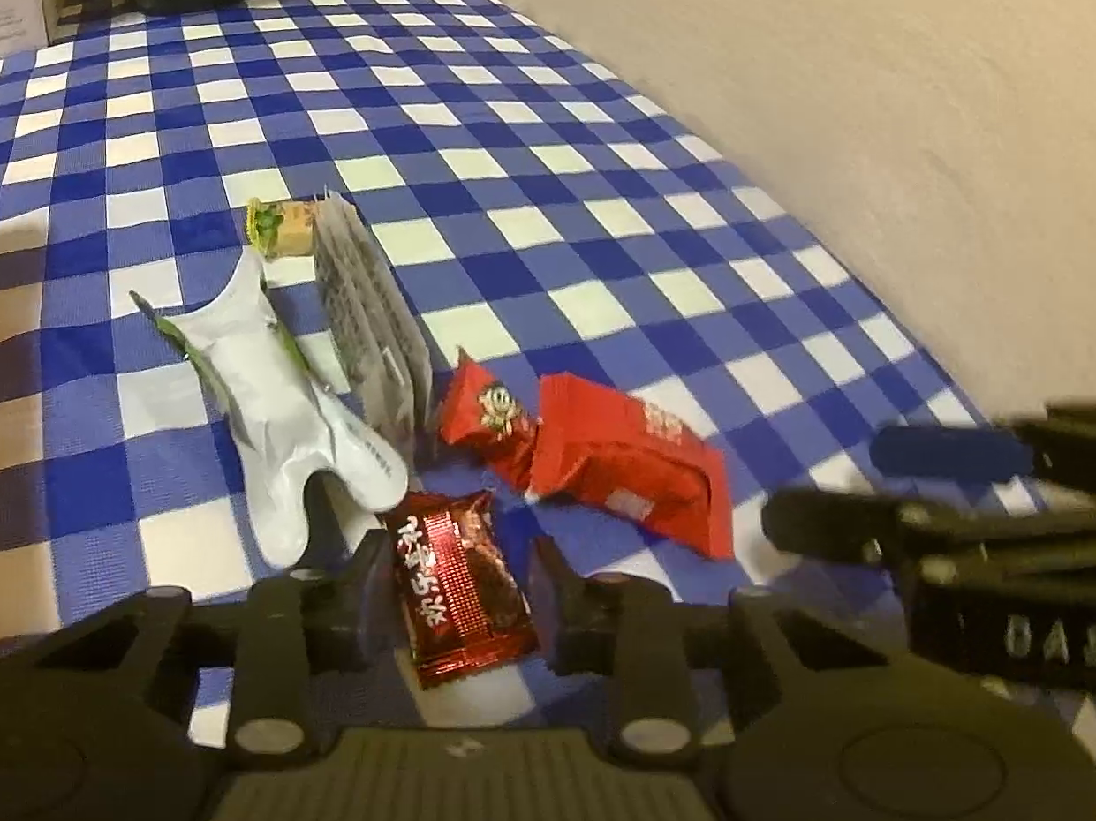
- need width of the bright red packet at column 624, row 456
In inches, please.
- Just about 1.4 inches.
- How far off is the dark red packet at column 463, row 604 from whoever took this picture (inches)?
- Its depth is about 5.9 inches.
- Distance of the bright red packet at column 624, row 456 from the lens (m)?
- That's 0.183 metres.
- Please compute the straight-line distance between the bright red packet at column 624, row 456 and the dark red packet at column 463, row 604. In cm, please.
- About 6.5 centimetres apart.
